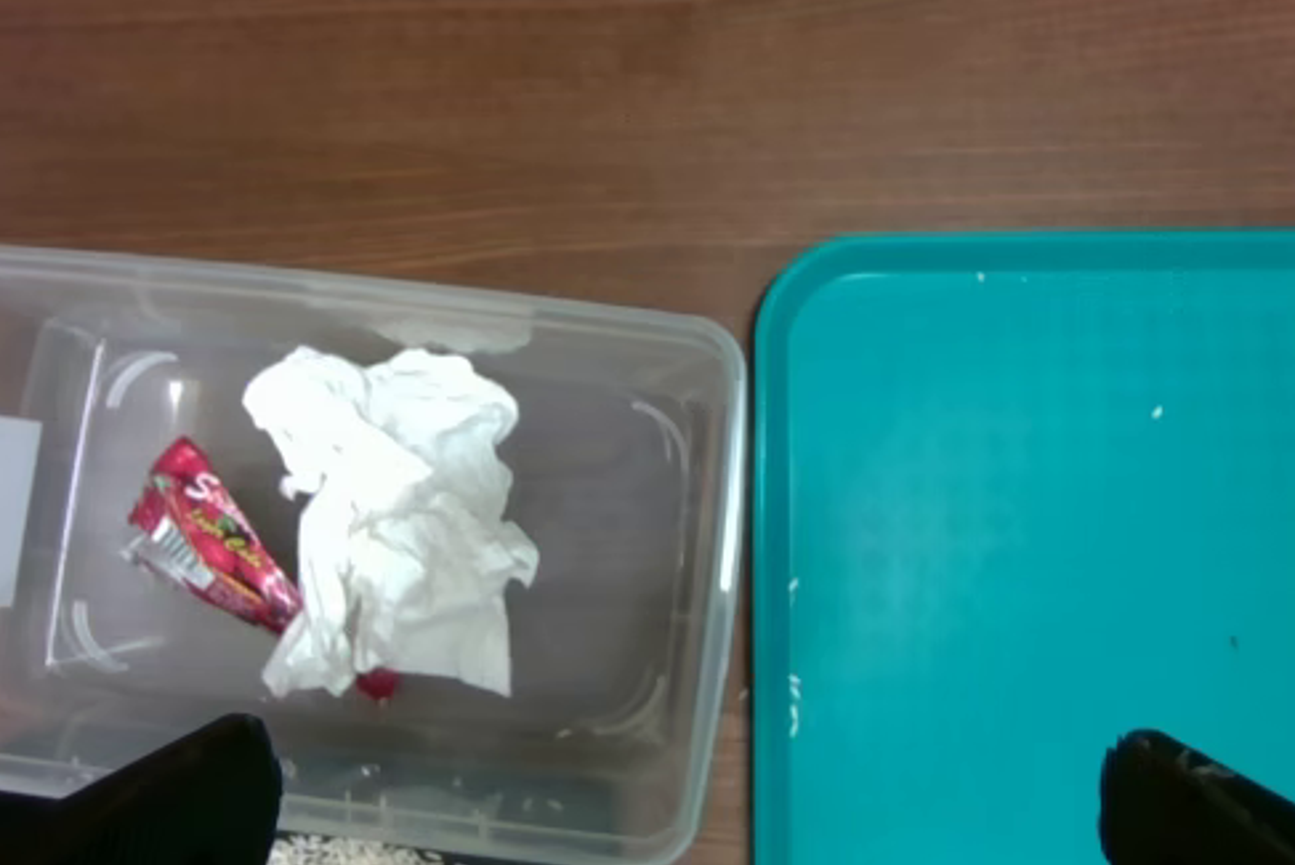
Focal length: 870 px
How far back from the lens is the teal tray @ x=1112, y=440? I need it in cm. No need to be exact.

38 cm.

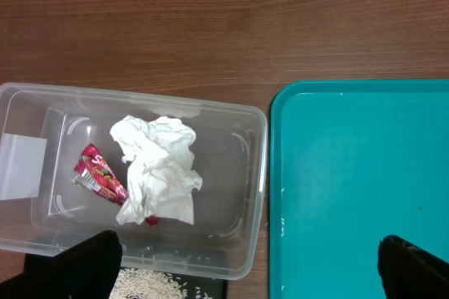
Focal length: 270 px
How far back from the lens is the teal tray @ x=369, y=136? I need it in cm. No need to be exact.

39 cm.

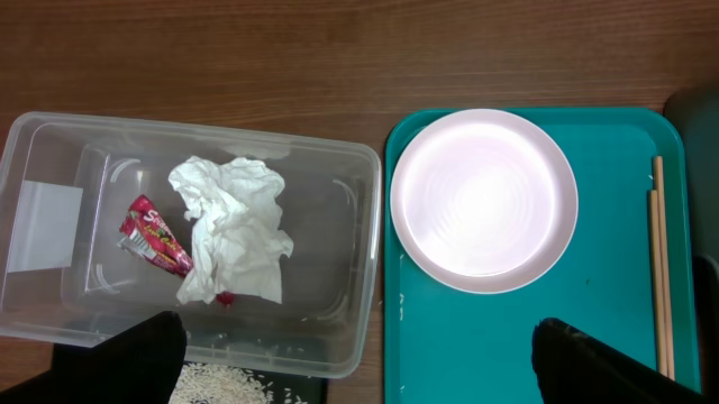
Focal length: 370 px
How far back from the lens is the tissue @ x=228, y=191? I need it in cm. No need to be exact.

35 cm.

